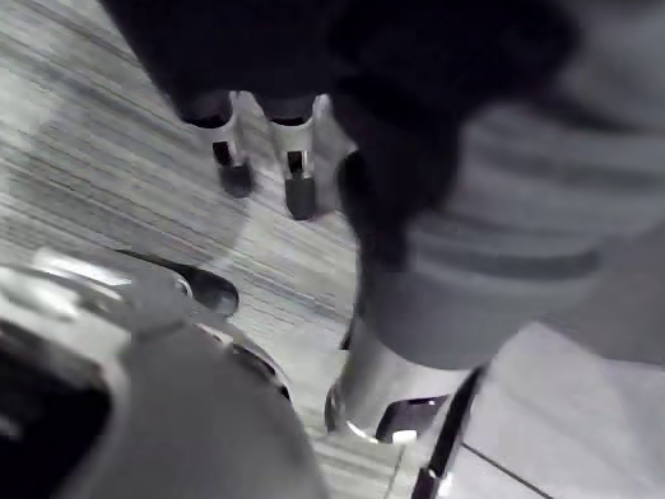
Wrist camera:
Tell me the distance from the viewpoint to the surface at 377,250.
2.5 inches
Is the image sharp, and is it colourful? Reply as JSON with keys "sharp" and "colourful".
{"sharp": false, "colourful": false}
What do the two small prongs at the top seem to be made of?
They seem to be metal with dark, rubber-like tips.
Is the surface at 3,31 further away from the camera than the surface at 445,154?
yes
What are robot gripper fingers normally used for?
Grasping and holding objects
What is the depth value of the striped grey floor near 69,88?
20.6 inches
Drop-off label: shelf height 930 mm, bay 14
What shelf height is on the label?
930 mm
